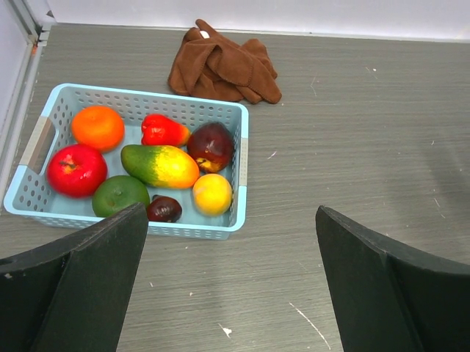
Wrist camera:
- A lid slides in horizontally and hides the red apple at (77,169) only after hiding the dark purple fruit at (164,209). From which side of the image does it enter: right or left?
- Right
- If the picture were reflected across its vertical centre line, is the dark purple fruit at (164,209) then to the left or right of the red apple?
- Left
